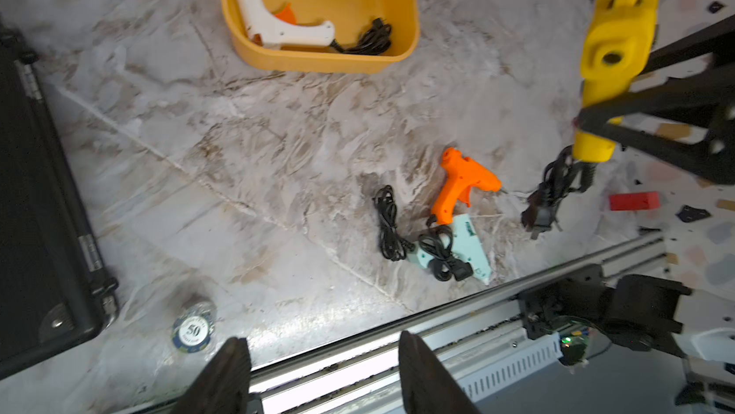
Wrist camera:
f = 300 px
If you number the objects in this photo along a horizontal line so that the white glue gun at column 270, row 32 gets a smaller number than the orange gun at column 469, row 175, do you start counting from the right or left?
left
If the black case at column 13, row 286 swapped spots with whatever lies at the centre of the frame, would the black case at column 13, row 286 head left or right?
right
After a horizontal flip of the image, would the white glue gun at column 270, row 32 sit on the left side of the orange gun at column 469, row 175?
no
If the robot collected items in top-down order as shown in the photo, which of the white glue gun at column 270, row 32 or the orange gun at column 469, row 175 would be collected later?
the orange gun
